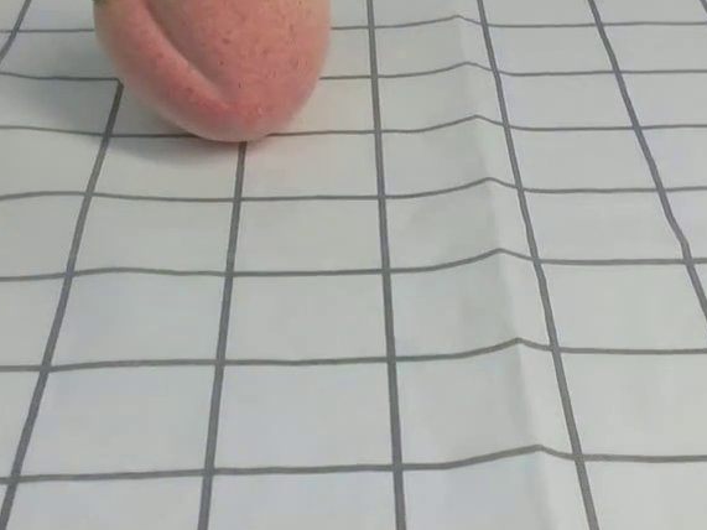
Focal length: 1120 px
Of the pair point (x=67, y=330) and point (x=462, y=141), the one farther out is point (x=462, y=141).
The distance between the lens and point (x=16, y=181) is 38.3 centimetres.
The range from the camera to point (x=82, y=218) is 36.6 centimetres.
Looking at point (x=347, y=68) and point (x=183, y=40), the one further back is point (x=347, y=68).
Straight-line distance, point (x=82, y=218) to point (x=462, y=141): 13.2 centimetres.
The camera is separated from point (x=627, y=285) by 33.4 centimetres.
